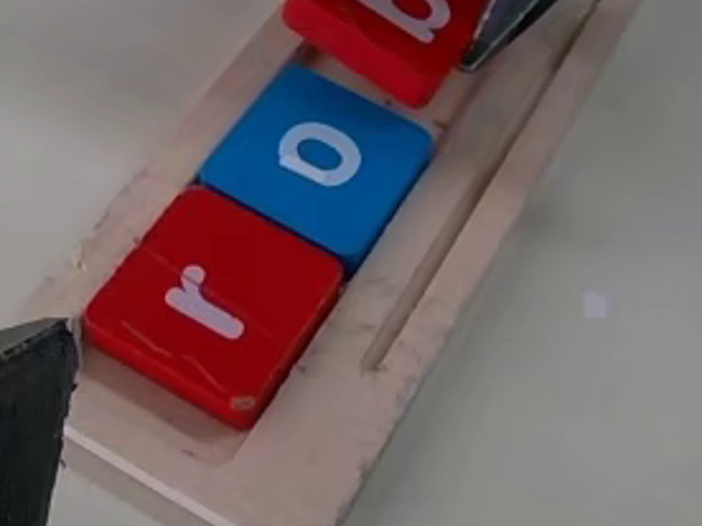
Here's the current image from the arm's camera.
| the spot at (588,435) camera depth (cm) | 16.5 |
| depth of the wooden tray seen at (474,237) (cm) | 17.7 |
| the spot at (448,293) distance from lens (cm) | 17.1 |
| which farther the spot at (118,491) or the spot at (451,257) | spot at (451,257) |
